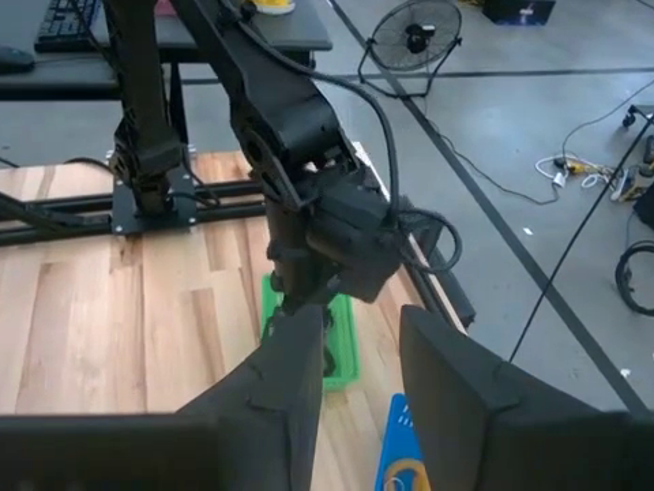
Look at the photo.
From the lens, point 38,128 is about 211.3 cm away.
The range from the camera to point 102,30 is 93.2 cm.
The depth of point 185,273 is 64.1 cm.
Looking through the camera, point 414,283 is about 67.8 cm away.
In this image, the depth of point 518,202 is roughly 223.9 cm.
